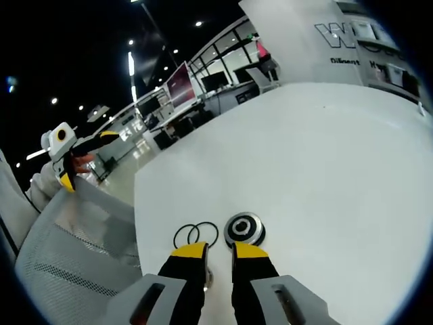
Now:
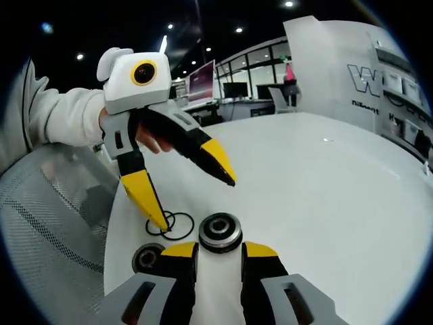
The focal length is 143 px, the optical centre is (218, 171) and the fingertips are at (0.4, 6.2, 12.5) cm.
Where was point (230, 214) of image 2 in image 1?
[248, 213]
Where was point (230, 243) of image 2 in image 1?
[255, 240]
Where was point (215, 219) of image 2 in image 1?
[236, 221]
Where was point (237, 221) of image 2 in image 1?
[256, 217]
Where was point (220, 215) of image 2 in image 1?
[239, 216]
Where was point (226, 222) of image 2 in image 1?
[247, 221]
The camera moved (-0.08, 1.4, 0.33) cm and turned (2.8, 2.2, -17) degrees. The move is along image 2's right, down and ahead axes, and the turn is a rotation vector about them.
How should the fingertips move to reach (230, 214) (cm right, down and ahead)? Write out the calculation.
Same point in image 1: (248, 213)
Lens distortion: small
With the camera's turn undone = (248, 213) rotated by (-2.8, -2.2, 17) degrees = (228, 227)
Disparity in y = 227 - 214 = 13 px
Pixels from centre = 227 - 171 = 56 px
Depth = (focal length × move down - pixels from centre × move ahead) / disparity = (143 × 1.4 - 56 × 0.33) / 13 = (200.2 - 18.48) / 13 = 181.72 / 13 = 14.0 cm
Right of the camera ≈ 1.2 cm
Down from the camera ≈ 4.4 cm
Offset = (right, down, depth) - fingertips = (1.2, 4.4, 14.0) - (0.4, 6.2, 12.5) = (0.8, -1.8, 1.5) cm
Between the fingers? maybe
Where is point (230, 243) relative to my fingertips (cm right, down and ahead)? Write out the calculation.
Same point in image 1: (255, 240)
Lens distortion: too large to triangulate
Depth by eye ≈ 11.8 cm
Right of the camera ≈ 1.1 cm
Down from the camera ≈ 6.6 cm
Offset = (right, down, depth) - fingertips = (1.1, 6.6, 11.8) - (0.4, 6.2, 12.5) = (0.7, 0.4, -0.7) cm
Between the fingers? yes
